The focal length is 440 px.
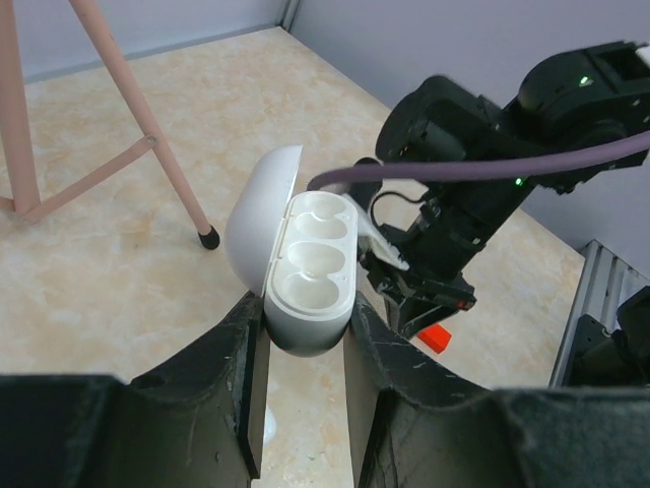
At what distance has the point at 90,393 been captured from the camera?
0.033 meters

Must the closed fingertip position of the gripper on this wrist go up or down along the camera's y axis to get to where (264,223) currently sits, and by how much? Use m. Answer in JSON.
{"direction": "up", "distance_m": 0.025}

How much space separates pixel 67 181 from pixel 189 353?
0.445 m

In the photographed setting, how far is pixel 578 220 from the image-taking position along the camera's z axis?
0.798m

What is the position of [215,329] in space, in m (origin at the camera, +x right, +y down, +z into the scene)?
(-0.026, 0.020, 0.103)

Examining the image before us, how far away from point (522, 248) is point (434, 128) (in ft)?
1.555

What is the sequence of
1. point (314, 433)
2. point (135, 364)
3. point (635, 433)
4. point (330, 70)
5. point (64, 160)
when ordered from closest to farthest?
point (635, 433) → point (135, 364) → point (314, 433) → point (64, 160) → point (330, 70)

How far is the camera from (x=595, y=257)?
2.501 feet

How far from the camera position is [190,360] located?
0.085 meters

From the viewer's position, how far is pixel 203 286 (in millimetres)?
438

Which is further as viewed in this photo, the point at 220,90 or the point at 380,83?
the point at 380,83

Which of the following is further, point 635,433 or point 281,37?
point 281,37

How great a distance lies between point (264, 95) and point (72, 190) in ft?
1.322

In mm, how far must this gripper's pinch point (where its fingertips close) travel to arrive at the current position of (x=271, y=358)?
288

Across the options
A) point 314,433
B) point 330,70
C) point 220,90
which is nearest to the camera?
point 314,433

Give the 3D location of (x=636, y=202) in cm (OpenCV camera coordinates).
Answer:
(50.7, -6.7, 73.4)

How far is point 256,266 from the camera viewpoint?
110 mm

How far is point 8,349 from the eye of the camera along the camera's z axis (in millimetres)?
333

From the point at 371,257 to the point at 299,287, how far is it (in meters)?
0.253

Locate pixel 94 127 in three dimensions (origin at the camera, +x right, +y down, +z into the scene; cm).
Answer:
(-27.7, -14.0, 51.2)

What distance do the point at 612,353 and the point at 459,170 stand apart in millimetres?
388

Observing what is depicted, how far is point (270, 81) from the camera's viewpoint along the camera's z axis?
72.2 centimetres

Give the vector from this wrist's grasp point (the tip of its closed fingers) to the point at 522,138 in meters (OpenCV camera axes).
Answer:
(0.142, -0.091, 0.157)

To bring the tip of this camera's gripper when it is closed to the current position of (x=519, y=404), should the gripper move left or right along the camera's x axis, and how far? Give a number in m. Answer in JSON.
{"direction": "right", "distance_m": 0.022}

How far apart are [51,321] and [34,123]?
0.255 meters

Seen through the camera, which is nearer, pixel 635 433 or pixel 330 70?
pixel 635 433

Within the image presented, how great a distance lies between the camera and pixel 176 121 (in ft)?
1.880
